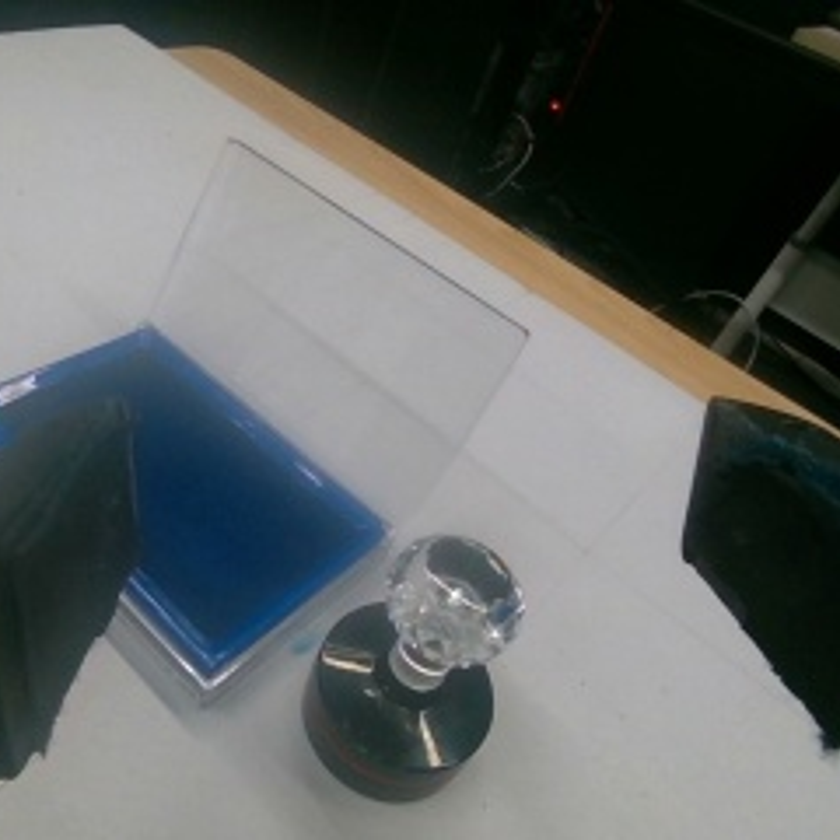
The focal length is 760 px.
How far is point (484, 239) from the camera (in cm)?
52.0
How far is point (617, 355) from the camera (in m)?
0.42
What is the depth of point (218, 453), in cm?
27.3
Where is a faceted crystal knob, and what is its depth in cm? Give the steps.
Position in the image: (453, 603)
Endpoints: (414, 546), (472, 662)
Size in pixels = √((472 - 414)² + (662 - 546)²) = 130 px
Real size ≈ 3.0 cm
Depth = focal length · real size / size in pixels = 760 · 3.0 / 130 = 17.5 cm
